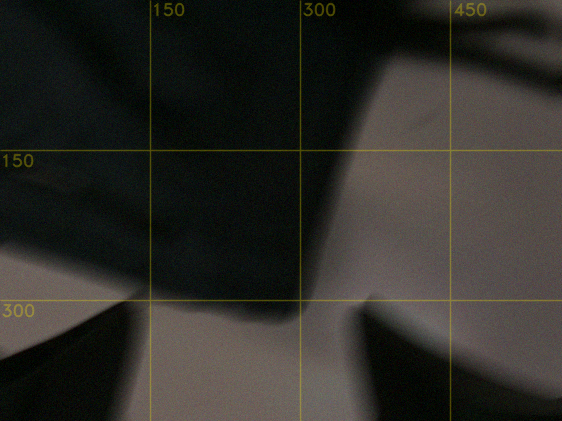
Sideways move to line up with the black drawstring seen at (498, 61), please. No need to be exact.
Roughly 0.10 m to the right for the black drawstring seen at (498, 61).
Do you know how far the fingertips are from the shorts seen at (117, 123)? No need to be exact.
0.10 m in a straight line.
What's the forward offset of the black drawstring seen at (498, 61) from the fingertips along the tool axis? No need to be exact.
Estimated 0.09 m.
